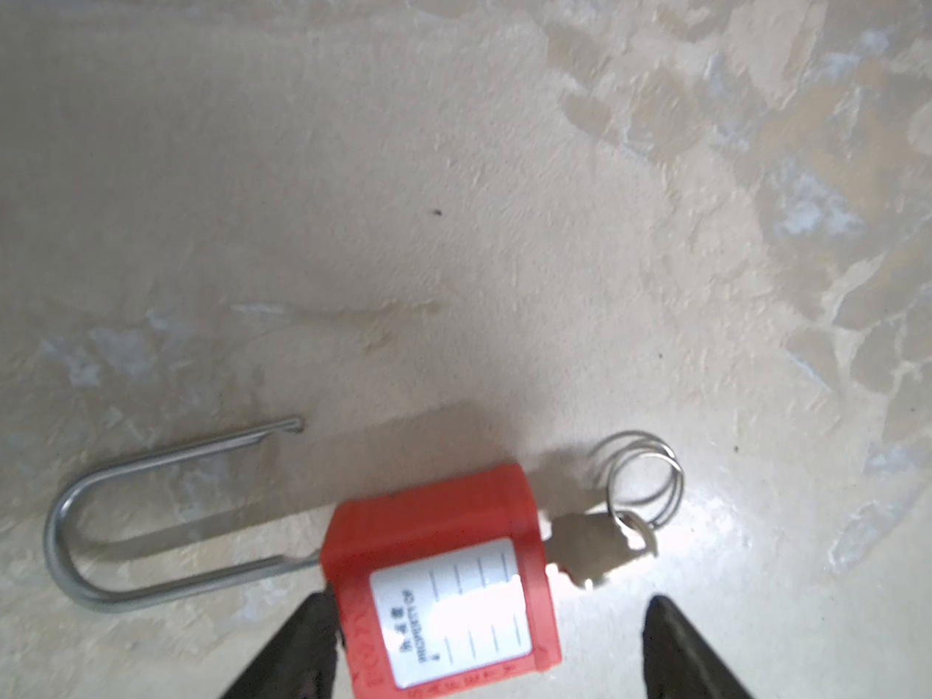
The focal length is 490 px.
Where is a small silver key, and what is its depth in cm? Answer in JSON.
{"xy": [589, 544], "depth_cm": 12.9}
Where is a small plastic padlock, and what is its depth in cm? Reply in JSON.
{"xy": [433, 556], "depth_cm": 9.8}
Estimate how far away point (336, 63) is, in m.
0.102
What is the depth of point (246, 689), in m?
0.070
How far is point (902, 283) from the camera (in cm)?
13.1
